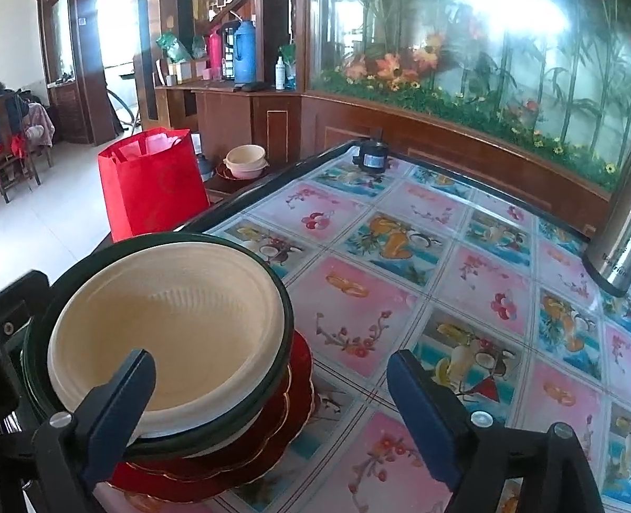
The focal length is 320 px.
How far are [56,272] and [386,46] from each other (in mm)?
1962

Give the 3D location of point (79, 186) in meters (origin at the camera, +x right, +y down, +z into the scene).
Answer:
(-1.926, -0.603, 2.105)

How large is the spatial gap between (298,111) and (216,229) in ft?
4.011

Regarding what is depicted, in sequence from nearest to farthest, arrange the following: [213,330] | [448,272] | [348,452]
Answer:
[213,330] < [348,452] < [448,272]

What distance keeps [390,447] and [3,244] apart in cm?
252.1

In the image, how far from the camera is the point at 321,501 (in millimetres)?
184

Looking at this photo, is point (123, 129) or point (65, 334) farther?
point (123, 129)

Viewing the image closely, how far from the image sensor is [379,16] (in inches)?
42.90

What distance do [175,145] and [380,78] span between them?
39.26 inches

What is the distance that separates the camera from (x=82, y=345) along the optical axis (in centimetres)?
15.4

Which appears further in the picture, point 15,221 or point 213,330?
point 15,221

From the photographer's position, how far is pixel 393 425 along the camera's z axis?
238mm

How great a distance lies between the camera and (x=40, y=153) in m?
2.577

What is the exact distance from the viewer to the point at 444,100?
1.164 m

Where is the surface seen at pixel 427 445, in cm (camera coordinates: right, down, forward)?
(3.4, 5.3, 7.7)

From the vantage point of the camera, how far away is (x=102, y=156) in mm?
591

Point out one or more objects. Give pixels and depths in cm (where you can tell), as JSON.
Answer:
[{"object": "blue flask", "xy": [245, 51], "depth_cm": 140.0}, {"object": "large glass panel", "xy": [484, 39]}, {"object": "worktop", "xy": [457, 275], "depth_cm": 39.5}, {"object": "steel thermos jug", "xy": [630, 218]}, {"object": "red bag", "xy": [150, 185], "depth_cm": 61.9}, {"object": "wooden counter", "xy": [242, 113], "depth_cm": 144.4}]

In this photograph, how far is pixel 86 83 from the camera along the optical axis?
8.112 ft
